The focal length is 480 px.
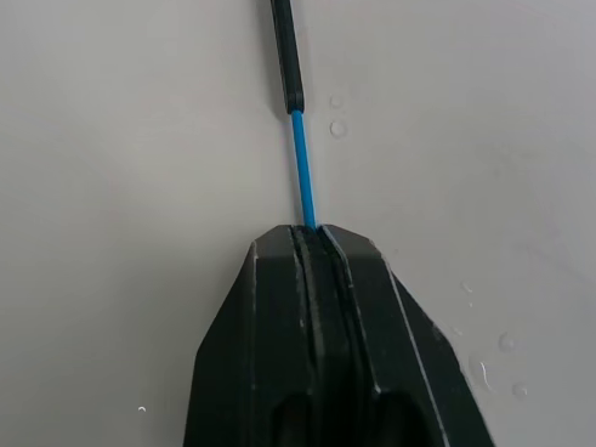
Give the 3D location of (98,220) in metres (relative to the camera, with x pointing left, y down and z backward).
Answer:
(0.040, -0.001, -0.094)

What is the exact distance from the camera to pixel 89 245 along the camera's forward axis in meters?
0.093

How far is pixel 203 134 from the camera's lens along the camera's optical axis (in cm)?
10.2

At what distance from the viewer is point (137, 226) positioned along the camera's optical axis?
95 mm

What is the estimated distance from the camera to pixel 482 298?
0.353 ft

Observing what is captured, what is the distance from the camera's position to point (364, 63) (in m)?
0.114

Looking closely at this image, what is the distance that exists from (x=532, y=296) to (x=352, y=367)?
68mm

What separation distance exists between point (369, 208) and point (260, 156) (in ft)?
0.089

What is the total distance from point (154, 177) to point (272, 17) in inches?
1.83

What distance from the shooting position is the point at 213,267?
3.77 inches

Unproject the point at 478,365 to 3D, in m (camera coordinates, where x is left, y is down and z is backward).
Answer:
(-0.040, 0.031, -0.104)

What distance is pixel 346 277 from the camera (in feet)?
0.226

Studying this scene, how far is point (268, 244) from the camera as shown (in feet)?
0.253

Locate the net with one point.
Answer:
(291, 68)

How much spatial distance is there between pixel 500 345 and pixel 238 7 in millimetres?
97
